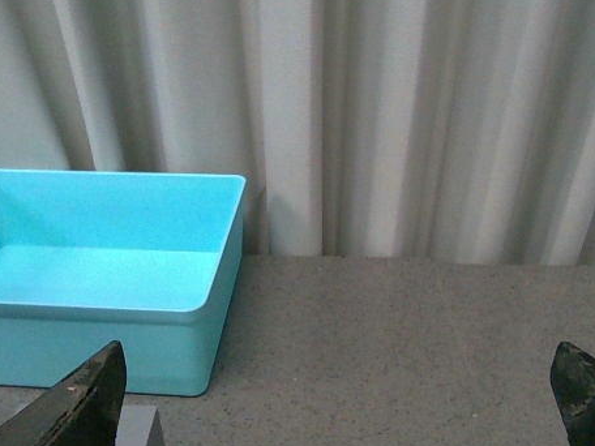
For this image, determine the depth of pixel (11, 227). 61.4cm
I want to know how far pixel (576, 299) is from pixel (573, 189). 12.6cm
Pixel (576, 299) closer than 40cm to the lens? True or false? false
